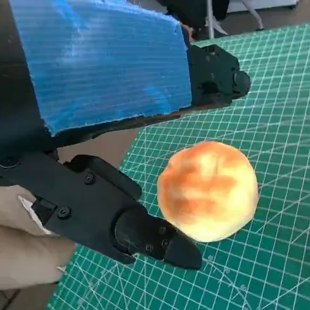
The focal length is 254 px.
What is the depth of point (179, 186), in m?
0.174
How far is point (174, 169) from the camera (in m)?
0.189
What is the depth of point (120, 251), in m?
0.091
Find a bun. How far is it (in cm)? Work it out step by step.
Pixel: (207, 190)
Edges: (163, 214), (253, 169)
Apparent size = sqrt((253 - 163)**2 + (214 - 169)**2) = 101 px
Physical size ~ 7.2 cm
Depth = focal length * physical size / apparent size = 254 * 7.2 / 101 = 18.1 cm
